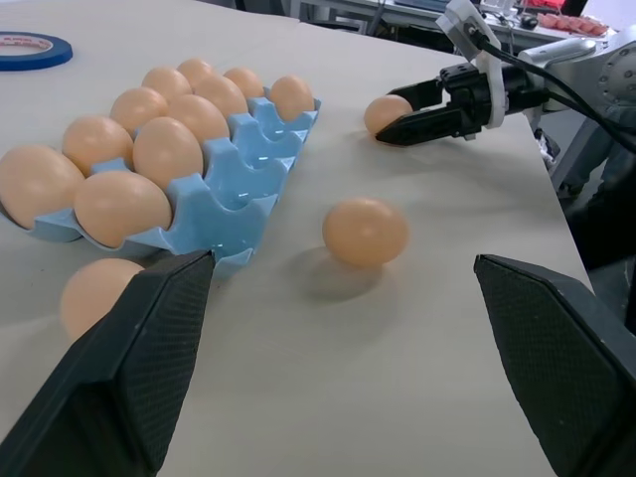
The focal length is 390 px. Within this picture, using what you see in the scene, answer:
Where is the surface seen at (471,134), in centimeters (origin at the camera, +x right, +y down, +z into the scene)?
(14.4, -10.0, 36.8)

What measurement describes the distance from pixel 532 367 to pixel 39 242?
0.805ft

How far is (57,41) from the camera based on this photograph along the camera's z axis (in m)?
0.460

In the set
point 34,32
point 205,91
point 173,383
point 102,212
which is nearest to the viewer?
point 173,383

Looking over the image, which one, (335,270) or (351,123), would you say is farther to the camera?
(351,123)

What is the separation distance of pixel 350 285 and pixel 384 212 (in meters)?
0.043

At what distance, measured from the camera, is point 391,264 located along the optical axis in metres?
0.228

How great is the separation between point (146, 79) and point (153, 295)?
298mm

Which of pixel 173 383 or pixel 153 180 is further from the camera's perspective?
pixel 153 180

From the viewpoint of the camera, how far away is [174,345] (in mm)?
75

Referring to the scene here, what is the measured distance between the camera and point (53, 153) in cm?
19.9

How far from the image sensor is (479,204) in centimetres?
31.2

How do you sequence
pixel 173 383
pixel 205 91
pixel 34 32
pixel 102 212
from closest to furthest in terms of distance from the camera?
pixel 173 383, pixel 102 212, pixel 205 91, pixel 34 32

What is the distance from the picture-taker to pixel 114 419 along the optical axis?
59 mm

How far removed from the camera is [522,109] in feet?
1.190

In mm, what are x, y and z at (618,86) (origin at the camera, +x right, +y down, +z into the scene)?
(243, -125, 316)

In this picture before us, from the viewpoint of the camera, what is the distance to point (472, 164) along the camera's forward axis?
0.368 metres

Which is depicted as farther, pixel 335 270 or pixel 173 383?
pixel 335 270

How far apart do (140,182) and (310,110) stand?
0.195 meters

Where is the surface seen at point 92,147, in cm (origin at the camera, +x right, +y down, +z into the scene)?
(-12.2, -5.1, 21.2)

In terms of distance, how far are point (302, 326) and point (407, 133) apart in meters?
0.235

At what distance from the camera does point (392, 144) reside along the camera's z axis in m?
0.369

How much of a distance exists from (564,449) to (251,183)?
0.689 feet
